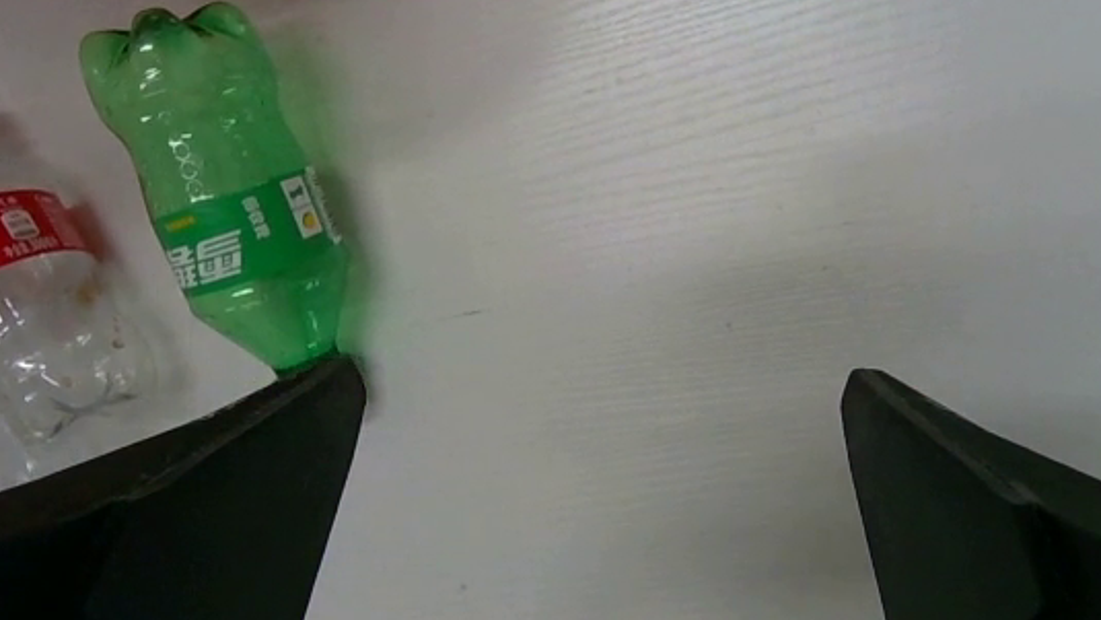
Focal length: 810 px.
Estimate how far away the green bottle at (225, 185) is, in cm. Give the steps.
True span ≈ 5.7 cm
Endpoints: (153, 219), (301, 151)
Span in pixels = sqrt((301 - 153)^2 + (219 - 151)^2) = 163 px
Distance = focal length * true span / span in pixels = 810 * 5.7 / 163 = 28.3 cm
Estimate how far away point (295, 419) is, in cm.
12.0
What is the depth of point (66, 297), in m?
0.34
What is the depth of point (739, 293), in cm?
29.9
